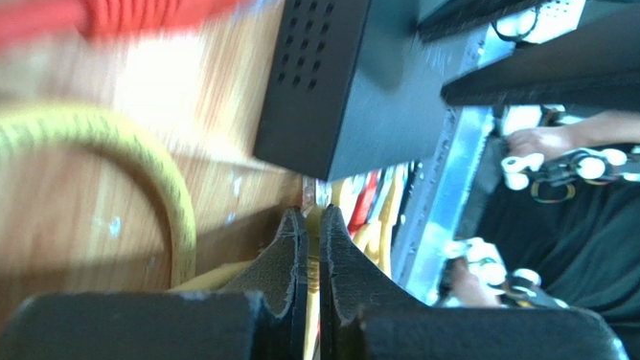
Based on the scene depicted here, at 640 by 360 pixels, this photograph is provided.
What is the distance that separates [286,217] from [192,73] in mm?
56

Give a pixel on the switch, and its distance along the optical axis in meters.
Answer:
(354,48), 0.101 meters

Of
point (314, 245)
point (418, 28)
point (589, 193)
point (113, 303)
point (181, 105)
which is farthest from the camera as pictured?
point (589, 193)

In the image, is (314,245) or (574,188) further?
(574,188)

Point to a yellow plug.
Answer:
(314, 263)

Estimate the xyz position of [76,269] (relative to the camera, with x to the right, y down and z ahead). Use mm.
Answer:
(-47, 17, 79)

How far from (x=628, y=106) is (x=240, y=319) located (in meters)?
0.119

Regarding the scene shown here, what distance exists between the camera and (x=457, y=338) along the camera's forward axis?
0.032m

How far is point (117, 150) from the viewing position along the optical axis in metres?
0.078

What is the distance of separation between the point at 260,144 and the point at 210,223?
0.026 meters

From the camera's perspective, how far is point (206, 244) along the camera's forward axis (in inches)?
4.51

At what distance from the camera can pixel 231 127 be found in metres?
0.108

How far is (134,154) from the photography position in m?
0.082

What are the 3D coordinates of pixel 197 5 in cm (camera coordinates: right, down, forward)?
(-2.3, -3.3, 7.7)

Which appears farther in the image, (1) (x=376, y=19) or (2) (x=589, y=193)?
(2) (x=589, y=193)

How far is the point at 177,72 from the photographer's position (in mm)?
86

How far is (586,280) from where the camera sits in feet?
2.788

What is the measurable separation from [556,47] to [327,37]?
0.260 feet

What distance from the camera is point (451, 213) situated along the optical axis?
2.249 ft
